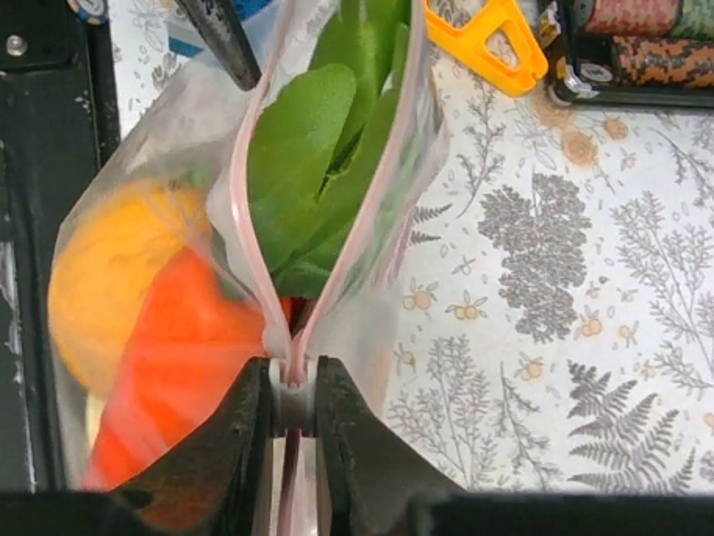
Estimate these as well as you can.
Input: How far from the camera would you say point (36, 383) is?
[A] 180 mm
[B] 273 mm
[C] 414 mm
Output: [C] 414 mm
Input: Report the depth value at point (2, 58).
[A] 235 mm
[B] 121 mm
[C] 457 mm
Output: [C] 457 mm
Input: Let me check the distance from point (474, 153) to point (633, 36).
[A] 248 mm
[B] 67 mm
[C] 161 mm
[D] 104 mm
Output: [C] 161 mm
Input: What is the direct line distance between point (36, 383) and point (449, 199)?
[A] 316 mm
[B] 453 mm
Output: [A] 316 mm
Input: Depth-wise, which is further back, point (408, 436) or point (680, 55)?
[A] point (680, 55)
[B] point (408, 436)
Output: [A] point (680, 55)
